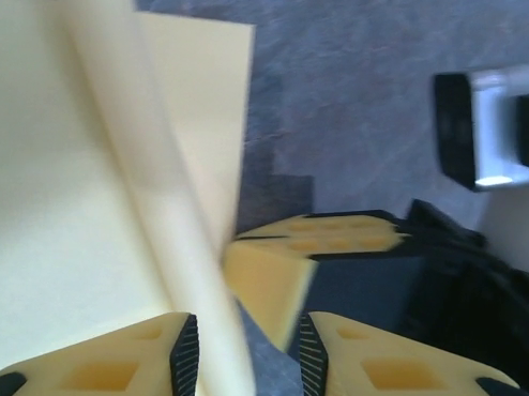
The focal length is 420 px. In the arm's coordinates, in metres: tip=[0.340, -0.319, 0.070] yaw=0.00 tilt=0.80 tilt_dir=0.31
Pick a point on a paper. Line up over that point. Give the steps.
Paper: pixel (42, 240)
Where the gripper would land: (120, 253)
Offset right in the image ~ -0.023 m
Offset up in the image ~ 0.011 m
Image right, in the arm's axes = (cos(yaw), sin(yaw)) = (cos(0.00), sin(0.00)) = (1.000, 0.000)
Image up, in the arm's axes = (-sin(yaw), cos(yaw)) = (0.000, 1.000)
Move = offset right * image right + offset up * image up = -0.023 * (1.000, 0.000) + 0.011 * (0.000, 1.000) = (-0.023, 0.011) m
Goal = tip + move = (0.340, -0.319) + (-0.023, 0.011) = (0.317, -0.308) m
Length of the move = sqrt((-0.023)**2 + 0.011**2) = 0.025 m
Already lined up (within 0.02 m)? 0.025 >= 0.02, so no
